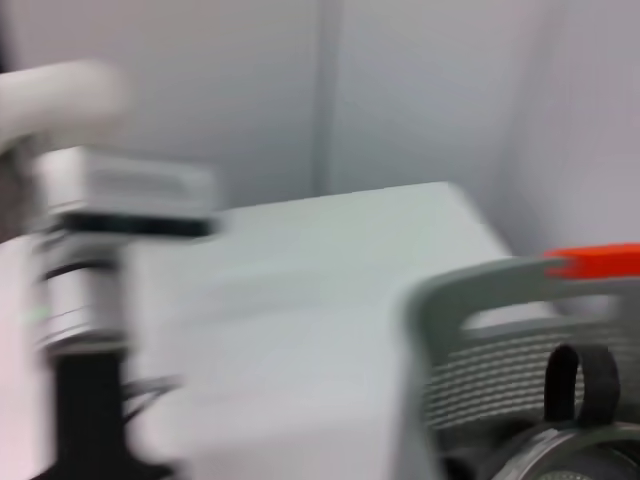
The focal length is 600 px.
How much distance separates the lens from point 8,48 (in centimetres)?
71.6

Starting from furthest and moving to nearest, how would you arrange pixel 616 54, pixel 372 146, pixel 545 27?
pixel 372 146 > pixel 545 27 > pixel 616 54

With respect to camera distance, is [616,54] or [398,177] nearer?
[616,54]

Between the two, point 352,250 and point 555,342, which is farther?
point 352,250

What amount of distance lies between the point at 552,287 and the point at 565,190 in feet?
1.012

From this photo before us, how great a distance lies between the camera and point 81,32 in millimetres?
710

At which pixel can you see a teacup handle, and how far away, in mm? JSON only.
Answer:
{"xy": [580, 384], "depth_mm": 503}

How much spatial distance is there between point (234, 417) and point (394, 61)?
0.492 metres

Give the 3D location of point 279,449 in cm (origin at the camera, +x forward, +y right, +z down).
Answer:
(52.0, -4.0, 17.6)

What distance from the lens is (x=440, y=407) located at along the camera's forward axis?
1.614 ft

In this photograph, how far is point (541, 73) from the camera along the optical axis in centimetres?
73.4

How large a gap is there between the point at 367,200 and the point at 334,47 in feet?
0.662

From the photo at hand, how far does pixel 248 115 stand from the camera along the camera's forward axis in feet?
2.639

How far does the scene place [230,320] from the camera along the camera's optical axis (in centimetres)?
64.2

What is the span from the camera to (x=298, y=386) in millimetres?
573

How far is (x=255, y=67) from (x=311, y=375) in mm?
401

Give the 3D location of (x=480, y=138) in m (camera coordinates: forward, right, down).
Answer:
(0.876, 0.222, -0.151)

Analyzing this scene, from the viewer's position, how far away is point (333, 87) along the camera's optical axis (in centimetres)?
79.9
